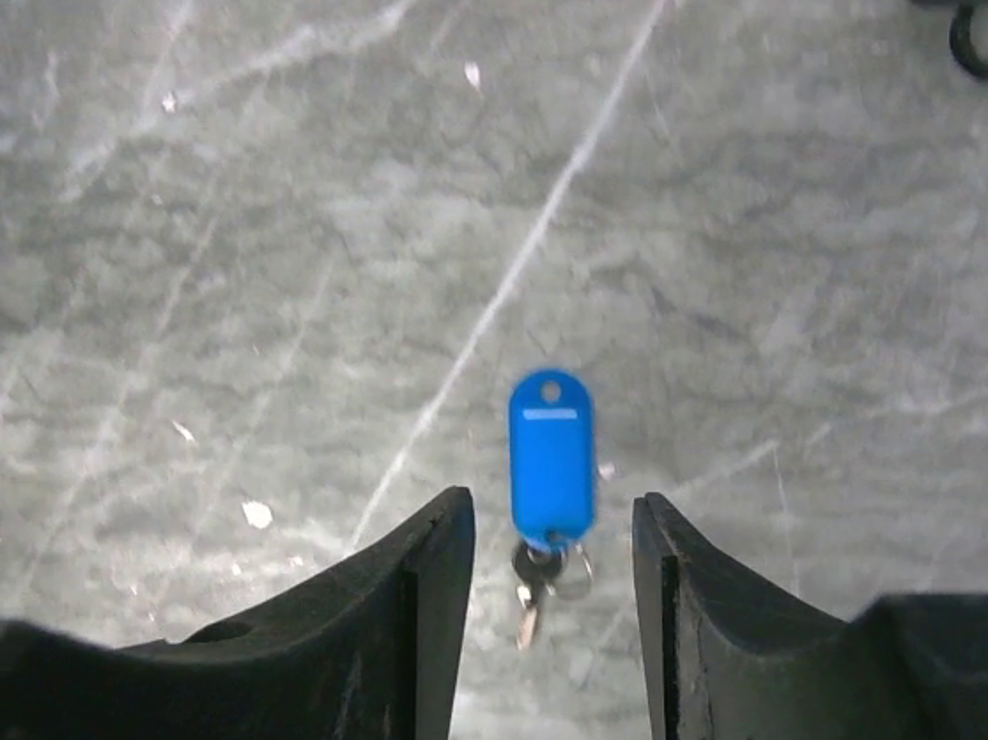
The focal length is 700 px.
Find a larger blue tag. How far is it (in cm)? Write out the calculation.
Position in the image: (549, 408)
Endpoints: (549, 370), (555, 549)
Size in the image = √((555 − 549)² + (549 − 370)²) = 179 px
Physical size ≈ 4.8 cm
Distance = focal length × physical size ÷ size in the image = 700 × 4.8 ÷ 179 = 18.8 cm
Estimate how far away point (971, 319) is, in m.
0.18
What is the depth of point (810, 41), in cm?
17.4
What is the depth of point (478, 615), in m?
0.20
